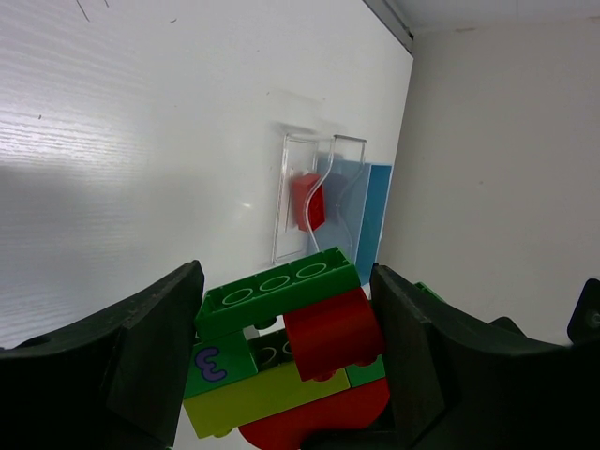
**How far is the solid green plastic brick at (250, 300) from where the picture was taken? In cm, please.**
13.2

